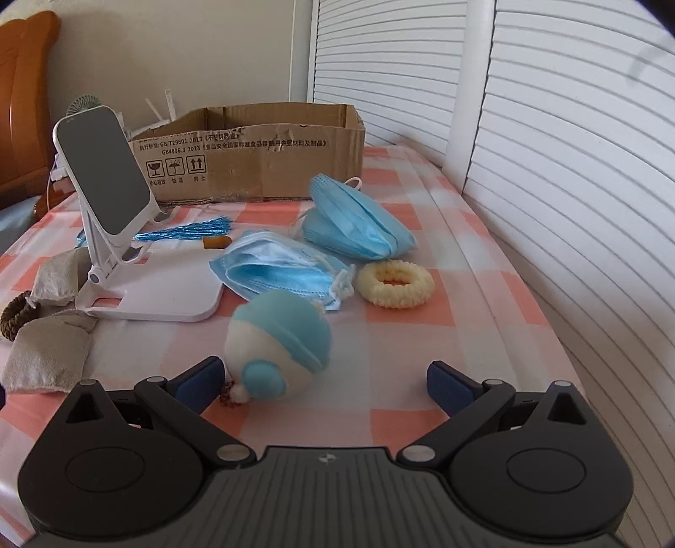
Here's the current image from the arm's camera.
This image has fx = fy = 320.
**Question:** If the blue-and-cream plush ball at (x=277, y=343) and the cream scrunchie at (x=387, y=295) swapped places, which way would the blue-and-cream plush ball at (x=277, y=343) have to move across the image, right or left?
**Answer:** right

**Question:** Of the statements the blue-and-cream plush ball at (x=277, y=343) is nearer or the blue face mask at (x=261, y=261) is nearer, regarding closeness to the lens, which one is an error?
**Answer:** the blue face mask is nearer

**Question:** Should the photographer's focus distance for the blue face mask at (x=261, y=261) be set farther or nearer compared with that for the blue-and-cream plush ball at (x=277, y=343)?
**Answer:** farther

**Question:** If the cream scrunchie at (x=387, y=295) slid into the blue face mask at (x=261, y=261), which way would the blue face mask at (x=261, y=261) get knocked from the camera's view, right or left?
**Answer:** left

